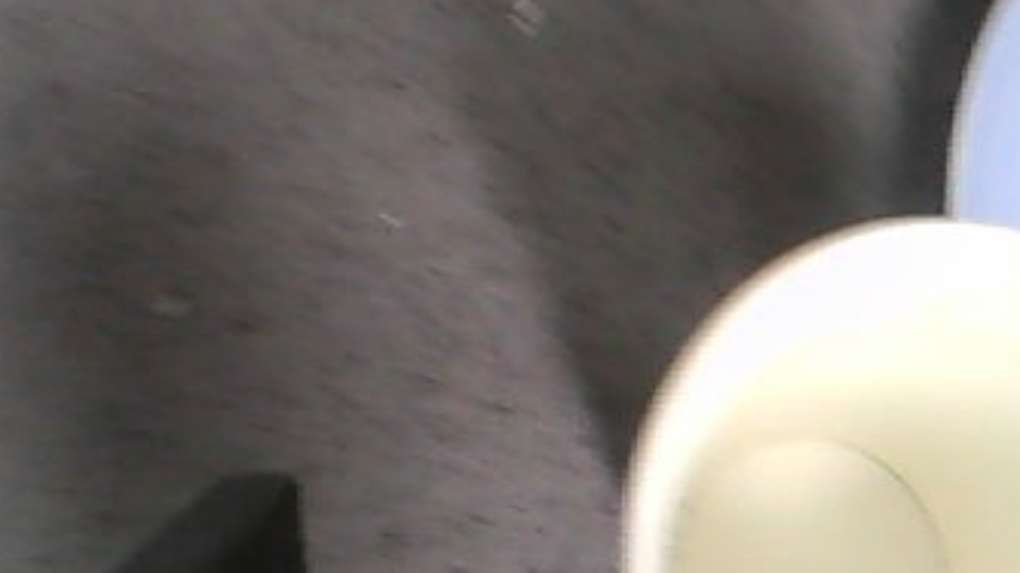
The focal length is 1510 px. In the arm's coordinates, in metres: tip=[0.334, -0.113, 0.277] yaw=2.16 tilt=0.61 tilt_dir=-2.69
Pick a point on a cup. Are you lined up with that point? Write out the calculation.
Cup: at (951, 562)
Spot straight below the gripper: (564, 539)
Error right in the picture ~ 0.079 m
Error up in the picture ~ -0.004 m
Picture right, in the arm's axes = (cos(yaw), sin(yaw)) = (cos(2.16), sin(2.16)) = (-0.556, 0.831)
Picture up, in the arm's axes = (-sin(yaw), cos(yaw)) = (-0.831, -0.556)
Move = error right * picture right + error up * picture up = 0.079 * (-0.556, 0.831) + (-0.004) * (-0.831, -0.556) = (-0.041, 0.068) m
Goal = tip + move = (0.334, -0.113) + (-0.041, 0.068) = (0.293, -0.045) m
Distance to move = sqrt((-0.041)**2 + 0.068**2) = 0.079 m
Lined up (within 0.02 m)? 0.079 >= 0.02, so no
